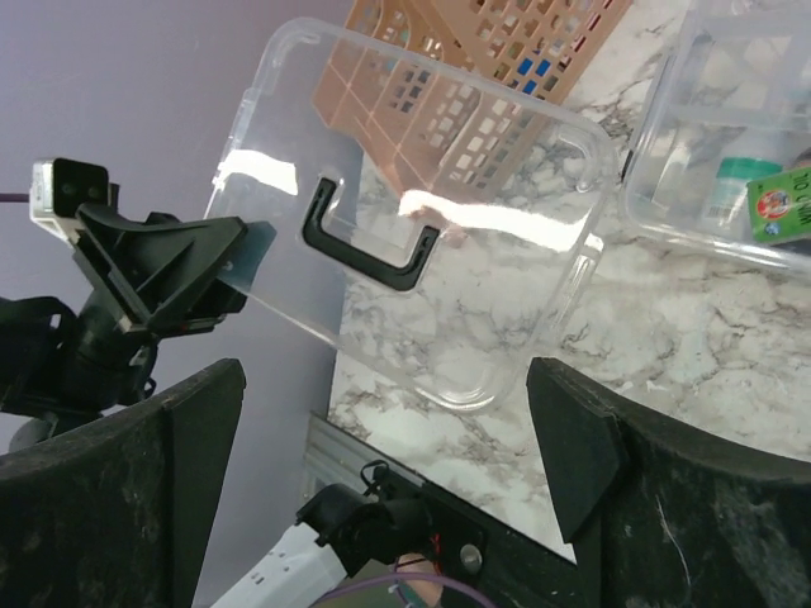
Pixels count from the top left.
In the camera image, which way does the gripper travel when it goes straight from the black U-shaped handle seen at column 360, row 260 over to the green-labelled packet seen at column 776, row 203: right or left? right
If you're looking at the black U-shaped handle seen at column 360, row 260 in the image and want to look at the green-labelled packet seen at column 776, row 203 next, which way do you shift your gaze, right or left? right
